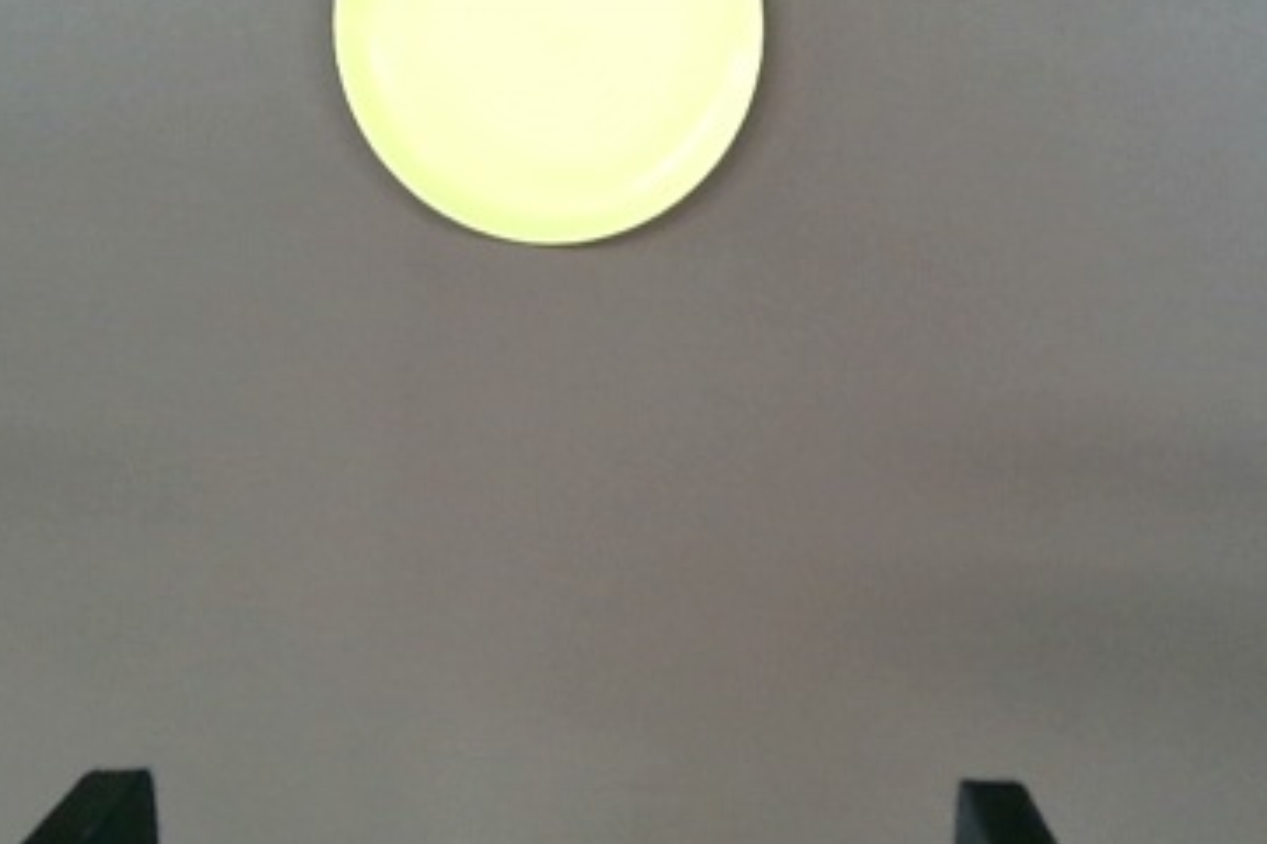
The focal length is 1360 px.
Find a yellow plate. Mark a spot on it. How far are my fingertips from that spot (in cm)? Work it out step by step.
Where the fingertips would meet: pixel (570, 814), depth ≈ 16.4 cm
Yellow plate: pixel (547, 8), depth ≈ 59.6 cm
Ahead = object depth − fingertip depth = 59.6 − 16.4 = 43.2 cm
Right of the fingertips ≈ -3.9 cm
Down from the fingertips ≈ -19.7 cm
Distance = √(ahead² + right² + down²) = √(43.2² + (-3.9)² + (-19.7)²) = 47.6 cm
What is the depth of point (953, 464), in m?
0.637
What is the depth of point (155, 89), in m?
0.610
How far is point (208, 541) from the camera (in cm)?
65.1
